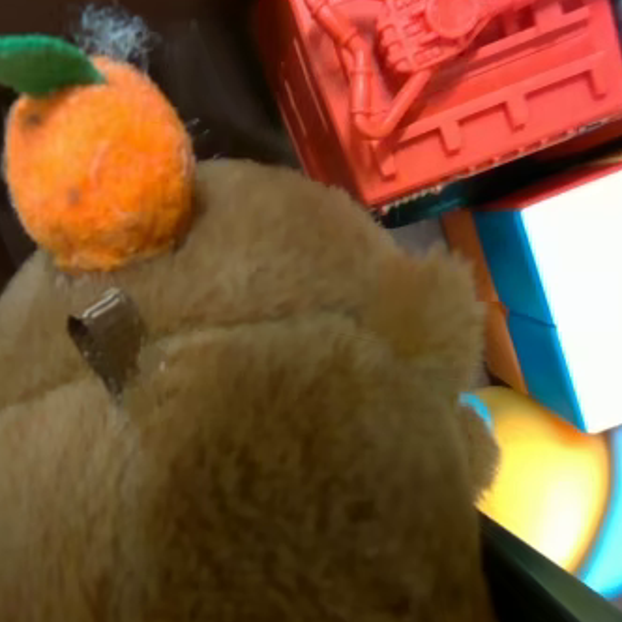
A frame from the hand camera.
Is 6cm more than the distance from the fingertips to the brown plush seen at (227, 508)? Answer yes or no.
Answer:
Yes
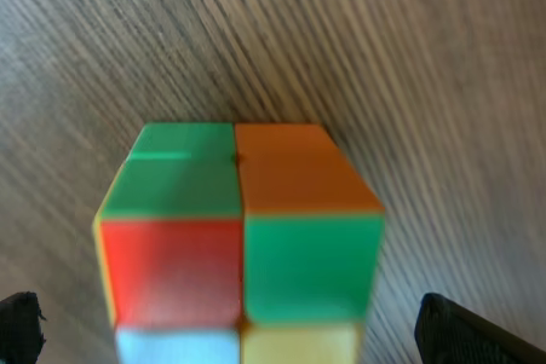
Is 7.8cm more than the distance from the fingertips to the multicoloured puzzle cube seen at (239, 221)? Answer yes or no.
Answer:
Yes
